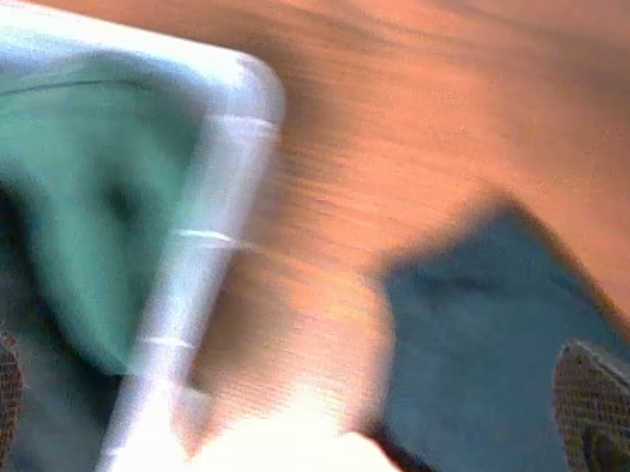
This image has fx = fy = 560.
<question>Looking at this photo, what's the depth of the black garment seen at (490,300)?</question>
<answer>13.0 inches.</answer>
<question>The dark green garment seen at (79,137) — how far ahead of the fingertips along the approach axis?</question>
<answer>7.2 inches.</answer>
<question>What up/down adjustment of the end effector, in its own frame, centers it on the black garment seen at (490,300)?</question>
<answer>Down 5.2 inches.</answer>
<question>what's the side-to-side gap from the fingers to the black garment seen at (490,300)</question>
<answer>Right 4.7 inches.</answer>
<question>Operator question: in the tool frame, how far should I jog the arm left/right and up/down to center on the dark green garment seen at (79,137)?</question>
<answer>Left 4.0 inches; down 1.0 inches.</answer>
